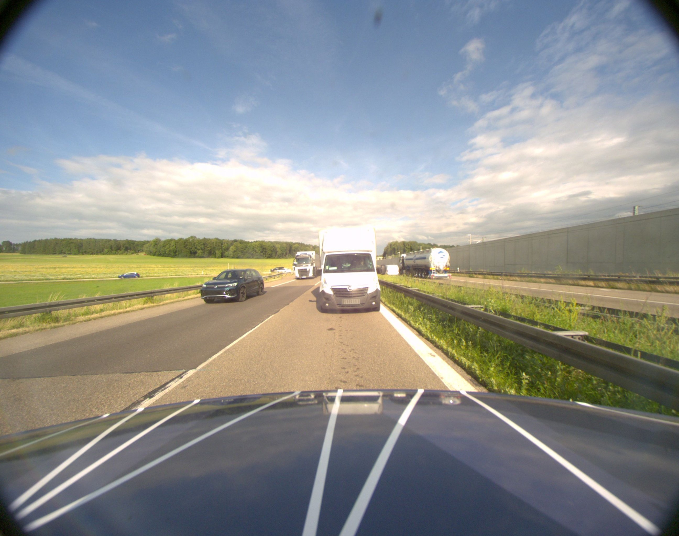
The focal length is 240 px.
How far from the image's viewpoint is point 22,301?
25281 mm

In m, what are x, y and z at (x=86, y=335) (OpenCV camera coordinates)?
(-7.11, 1.82, 6.66)

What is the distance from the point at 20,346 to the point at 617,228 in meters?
36.9

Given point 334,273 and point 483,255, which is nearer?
point 334,273

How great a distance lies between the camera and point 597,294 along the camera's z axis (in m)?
13.9

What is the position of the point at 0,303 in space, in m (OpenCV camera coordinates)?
(-34.75, 3.34, 24.37)

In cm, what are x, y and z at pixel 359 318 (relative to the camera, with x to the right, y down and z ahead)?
(61, 154, 772)

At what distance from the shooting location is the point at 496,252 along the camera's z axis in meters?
38.7

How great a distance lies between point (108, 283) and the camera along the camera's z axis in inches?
1913

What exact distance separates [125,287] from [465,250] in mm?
62043

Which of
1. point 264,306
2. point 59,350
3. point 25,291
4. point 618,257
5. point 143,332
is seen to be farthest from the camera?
point 25,291

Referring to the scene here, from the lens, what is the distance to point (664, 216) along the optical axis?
725 inches

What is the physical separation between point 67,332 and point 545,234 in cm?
4053

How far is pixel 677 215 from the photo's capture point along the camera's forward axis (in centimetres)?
1774

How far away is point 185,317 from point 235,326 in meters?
3.17

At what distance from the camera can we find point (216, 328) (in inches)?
273

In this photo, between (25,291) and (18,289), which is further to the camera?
(18,289)

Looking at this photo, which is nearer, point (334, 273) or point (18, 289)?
point (334, 273)

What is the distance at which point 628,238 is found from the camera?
2078 cm

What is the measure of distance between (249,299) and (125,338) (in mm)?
6954

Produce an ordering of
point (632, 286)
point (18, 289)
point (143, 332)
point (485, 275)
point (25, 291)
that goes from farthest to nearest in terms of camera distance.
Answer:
1. point (18, 289)
2. point (25, 291)
3. point (485, 275)
4. point (632, 286)
5. point (143, 332)

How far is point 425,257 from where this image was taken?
30145 millimetres

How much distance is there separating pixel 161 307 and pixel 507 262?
138 feet
